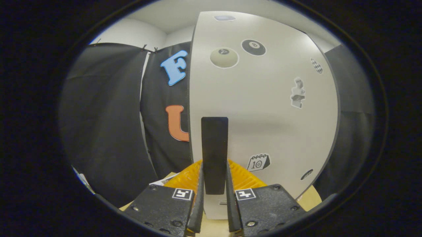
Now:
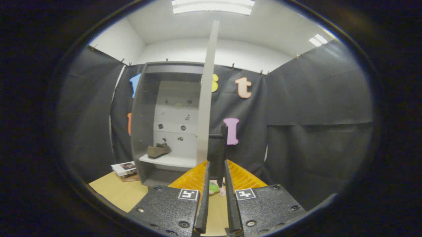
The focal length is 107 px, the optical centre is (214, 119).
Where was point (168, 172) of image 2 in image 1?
hidden
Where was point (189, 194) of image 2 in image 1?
on the gripper
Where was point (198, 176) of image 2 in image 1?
on the gripper
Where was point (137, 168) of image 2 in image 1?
hidden
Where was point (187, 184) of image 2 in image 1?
on the gripper
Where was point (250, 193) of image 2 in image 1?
on the gripper
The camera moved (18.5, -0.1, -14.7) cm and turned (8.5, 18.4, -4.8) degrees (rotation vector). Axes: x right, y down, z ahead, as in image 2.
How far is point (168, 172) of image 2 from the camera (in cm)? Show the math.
In image 1: hidden, so can't triangulate
Estimated depth ≈ 67.0 cm
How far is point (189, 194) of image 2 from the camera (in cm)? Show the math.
In image 1: it moves with the camera, so can't triangulate
Estimated depth ≈ 5.7 cm
